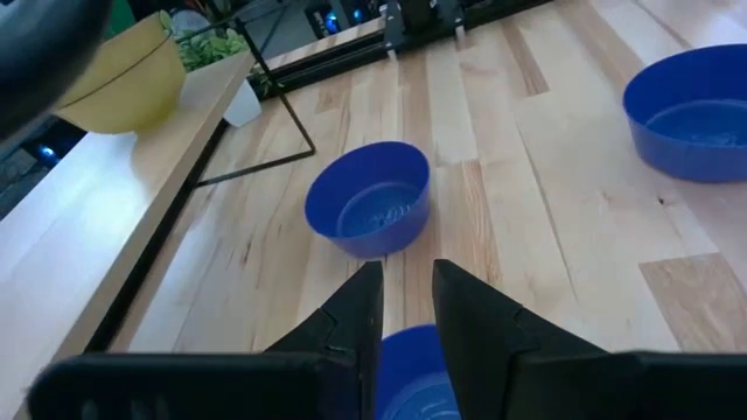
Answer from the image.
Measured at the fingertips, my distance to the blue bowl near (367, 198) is 29 centimetres.
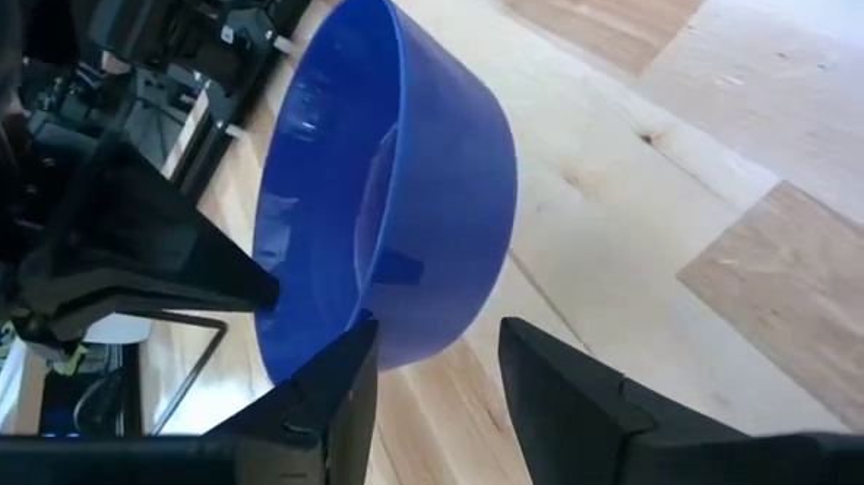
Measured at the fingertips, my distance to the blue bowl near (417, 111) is 5 centimetres.
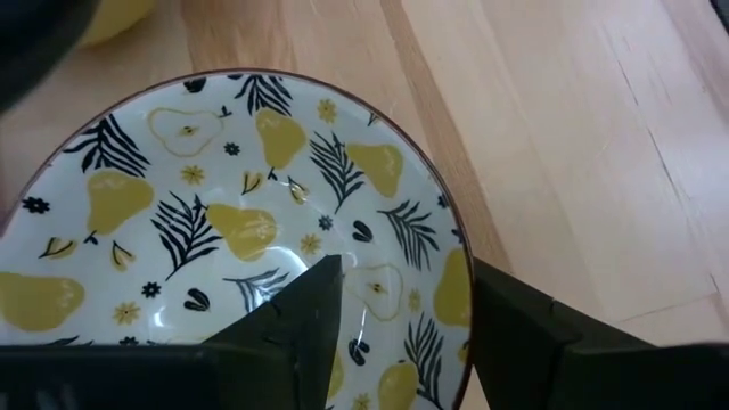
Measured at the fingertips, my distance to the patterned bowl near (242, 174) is 6 centimetres.
